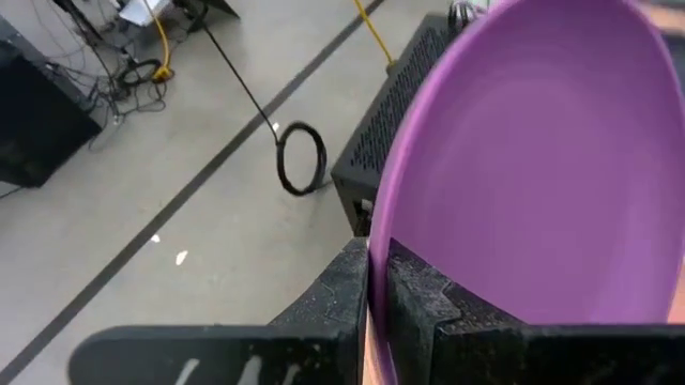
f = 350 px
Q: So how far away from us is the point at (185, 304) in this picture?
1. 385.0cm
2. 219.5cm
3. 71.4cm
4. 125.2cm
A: 4
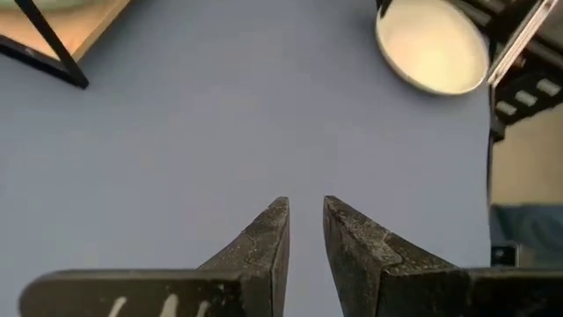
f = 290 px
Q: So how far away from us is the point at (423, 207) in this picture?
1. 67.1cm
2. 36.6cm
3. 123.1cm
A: 2
